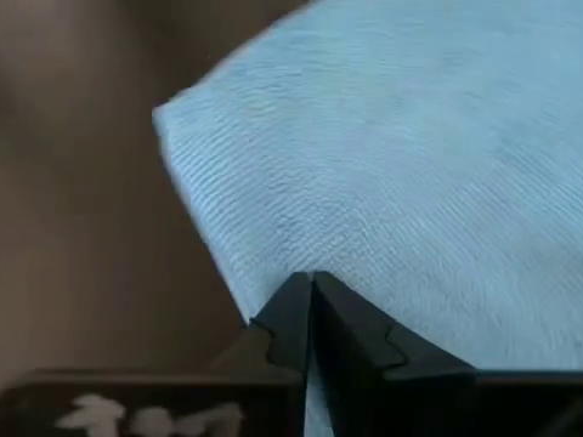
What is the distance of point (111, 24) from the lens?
0.161 m

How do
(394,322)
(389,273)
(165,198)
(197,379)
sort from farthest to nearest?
1. (165,198)
2. (389,273)
3. (394,322)
4. (197,379)

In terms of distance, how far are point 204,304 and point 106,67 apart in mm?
105

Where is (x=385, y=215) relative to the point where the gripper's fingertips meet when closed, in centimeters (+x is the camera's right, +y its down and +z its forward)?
(2.3, -2.0, 0.7)

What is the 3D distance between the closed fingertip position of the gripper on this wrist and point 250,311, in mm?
18

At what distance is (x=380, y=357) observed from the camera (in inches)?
2.43

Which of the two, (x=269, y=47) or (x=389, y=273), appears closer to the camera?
(x=389, y=273)

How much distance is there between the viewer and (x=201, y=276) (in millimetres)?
122

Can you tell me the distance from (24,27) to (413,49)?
168 mm

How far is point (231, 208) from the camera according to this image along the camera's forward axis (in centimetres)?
12.1

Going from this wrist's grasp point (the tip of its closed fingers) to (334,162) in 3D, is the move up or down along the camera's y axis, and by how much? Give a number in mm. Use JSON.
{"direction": "up", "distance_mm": 36}

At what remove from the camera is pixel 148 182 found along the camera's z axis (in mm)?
135

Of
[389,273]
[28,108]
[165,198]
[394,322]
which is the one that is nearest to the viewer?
[394,322]

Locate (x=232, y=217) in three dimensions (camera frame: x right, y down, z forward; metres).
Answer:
(-0.018, 0.000, 0.120)

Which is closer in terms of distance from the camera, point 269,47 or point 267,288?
point 267,288

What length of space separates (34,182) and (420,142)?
0.139 meters

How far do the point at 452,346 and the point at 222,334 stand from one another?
63 millimetres

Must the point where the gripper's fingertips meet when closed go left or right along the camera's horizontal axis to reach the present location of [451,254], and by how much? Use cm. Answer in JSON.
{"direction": "right", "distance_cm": 4.0}

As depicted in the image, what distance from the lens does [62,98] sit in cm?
15.4

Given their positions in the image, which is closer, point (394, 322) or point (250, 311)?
point (394, 322)

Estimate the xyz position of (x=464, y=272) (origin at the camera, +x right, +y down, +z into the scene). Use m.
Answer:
(0.047, 0.015, 0.111)

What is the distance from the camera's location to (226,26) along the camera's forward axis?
0.148 m

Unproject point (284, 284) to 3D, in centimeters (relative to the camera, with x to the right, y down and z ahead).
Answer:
(-0.2, 1.6, 9.5)

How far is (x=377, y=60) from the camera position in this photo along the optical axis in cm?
13.0

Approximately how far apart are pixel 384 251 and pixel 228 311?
0.049 meters

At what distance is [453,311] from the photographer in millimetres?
108

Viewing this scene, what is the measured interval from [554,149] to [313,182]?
0.069 metres
